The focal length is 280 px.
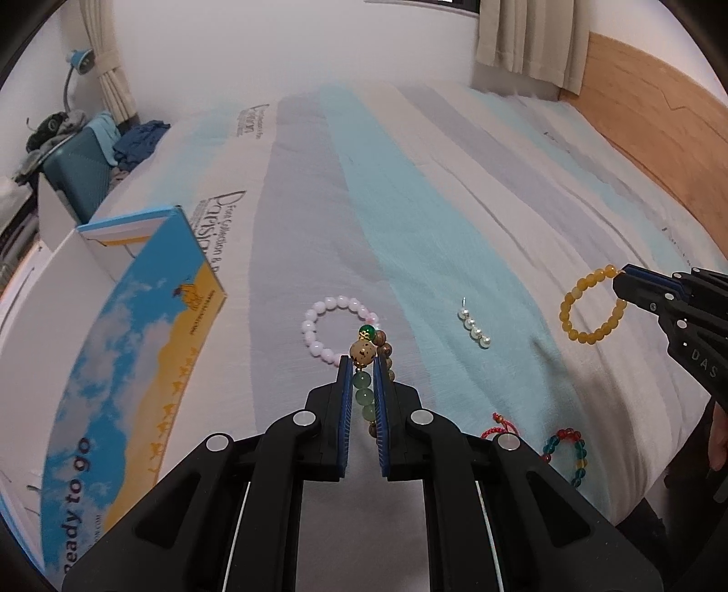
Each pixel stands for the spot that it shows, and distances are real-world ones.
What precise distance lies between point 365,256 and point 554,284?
0.760 ft

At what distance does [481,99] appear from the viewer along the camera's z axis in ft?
2.699

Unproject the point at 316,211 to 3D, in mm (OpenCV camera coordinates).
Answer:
(-64, -124, 379)

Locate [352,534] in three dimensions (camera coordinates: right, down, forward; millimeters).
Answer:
(-7, 163, 143)

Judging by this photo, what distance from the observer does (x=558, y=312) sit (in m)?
0.252

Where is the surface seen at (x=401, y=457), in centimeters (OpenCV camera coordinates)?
(1.0, 4.2, 6.5)

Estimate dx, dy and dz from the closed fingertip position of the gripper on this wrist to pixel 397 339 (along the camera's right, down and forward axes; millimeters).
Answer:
(31, 1, 112)

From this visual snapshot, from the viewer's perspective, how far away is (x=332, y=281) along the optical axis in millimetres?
290

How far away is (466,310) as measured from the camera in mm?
253

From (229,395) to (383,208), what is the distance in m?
0.304

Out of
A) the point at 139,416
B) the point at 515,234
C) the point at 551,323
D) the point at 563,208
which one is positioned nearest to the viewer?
the point at 139,416

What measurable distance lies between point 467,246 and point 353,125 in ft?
1.729

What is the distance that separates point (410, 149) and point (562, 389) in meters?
0.529

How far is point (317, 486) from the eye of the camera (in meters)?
0.166

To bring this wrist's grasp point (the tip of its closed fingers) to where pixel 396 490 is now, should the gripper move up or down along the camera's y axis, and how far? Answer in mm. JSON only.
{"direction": "down", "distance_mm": 101}

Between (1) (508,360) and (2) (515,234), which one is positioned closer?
(1) (508,360)

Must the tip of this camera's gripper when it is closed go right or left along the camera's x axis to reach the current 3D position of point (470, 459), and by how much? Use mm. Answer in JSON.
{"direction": "right", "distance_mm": 27}

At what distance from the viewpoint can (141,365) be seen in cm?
15.6

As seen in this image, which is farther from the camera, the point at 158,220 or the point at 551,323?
the point at 551,323

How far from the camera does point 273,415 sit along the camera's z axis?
0.655ft

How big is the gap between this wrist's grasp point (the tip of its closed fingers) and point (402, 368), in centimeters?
10.4

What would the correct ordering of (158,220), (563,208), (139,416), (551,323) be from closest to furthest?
1. (139,416)
2. (158,220)
3. (551,323)
4. (563,208)

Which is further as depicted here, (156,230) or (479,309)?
(479,309)

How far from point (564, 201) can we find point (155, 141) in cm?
122.3

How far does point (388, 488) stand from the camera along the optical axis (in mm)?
166

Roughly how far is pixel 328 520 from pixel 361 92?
1103 mm

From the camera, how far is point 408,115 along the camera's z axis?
0.686m
